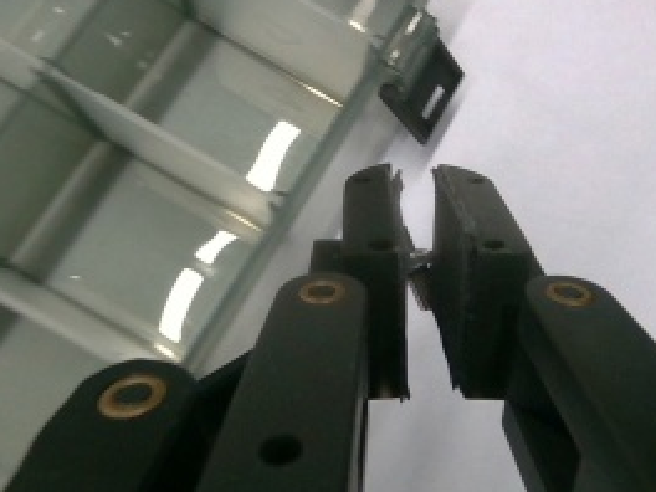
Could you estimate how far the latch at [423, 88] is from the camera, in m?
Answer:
0.162 m
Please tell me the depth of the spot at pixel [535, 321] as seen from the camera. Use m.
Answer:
0.074 m
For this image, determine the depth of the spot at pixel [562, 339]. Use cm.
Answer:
6.8 cm
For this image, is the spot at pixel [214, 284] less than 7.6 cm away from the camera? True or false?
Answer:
False
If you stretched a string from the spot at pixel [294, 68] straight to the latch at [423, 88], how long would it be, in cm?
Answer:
4.2 cm
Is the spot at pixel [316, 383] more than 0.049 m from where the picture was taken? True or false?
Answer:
True
